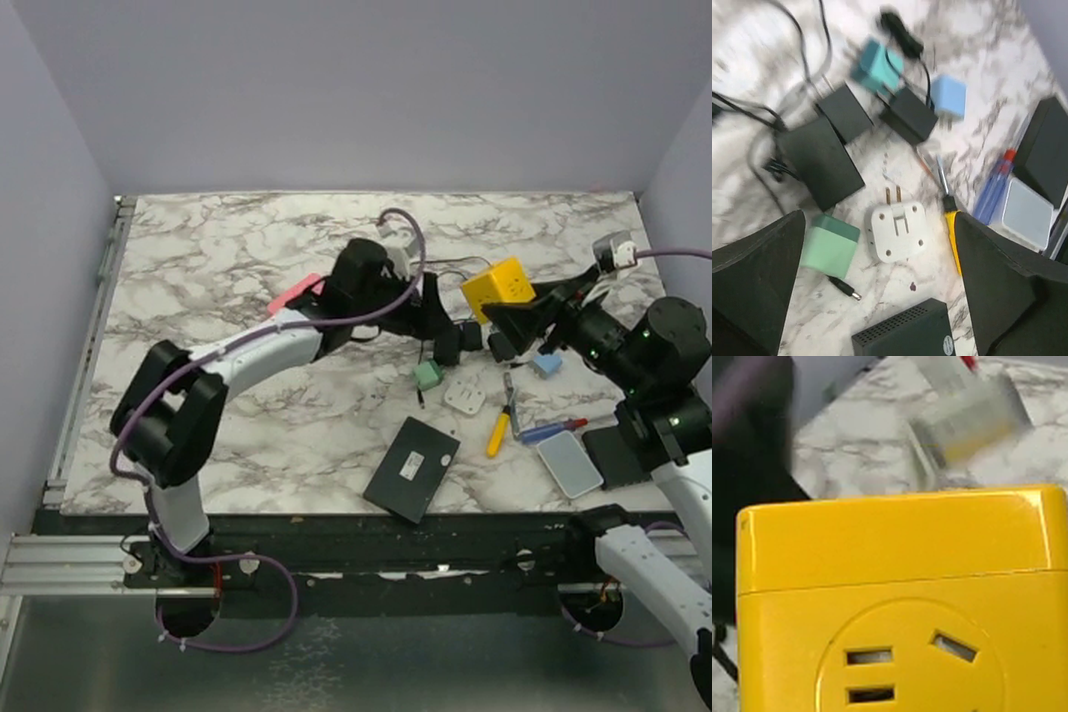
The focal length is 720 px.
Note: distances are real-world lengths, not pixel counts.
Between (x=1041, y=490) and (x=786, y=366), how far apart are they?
0.605 ft

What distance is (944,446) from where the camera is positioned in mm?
285

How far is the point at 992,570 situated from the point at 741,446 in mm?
169

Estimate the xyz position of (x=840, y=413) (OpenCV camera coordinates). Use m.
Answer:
(-0.058, -0.147, 0.928)

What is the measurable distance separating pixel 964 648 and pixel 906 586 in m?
0.01

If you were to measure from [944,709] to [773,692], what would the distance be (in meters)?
0.03

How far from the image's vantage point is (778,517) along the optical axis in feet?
0.40

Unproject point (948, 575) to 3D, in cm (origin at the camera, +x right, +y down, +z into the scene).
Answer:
(1.0, 0.7, 11.7)

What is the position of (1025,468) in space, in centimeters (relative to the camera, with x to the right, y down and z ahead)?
(13.6, -6.5, 72.2)

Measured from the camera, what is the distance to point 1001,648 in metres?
0.11

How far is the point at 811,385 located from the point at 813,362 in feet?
0.10

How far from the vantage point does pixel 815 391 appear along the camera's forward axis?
1.01m

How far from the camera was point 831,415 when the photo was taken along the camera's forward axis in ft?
3.06

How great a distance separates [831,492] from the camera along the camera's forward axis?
0.81 m

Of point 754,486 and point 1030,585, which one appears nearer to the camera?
point 1030,585

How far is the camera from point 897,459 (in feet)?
2.66

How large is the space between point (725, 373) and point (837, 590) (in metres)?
0.17

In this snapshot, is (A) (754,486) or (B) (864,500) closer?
(B) (864,500)

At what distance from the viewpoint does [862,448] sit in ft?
2.80

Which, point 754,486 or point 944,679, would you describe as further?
point 754,486

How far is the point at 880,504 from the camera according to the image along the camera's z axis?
0.399ft
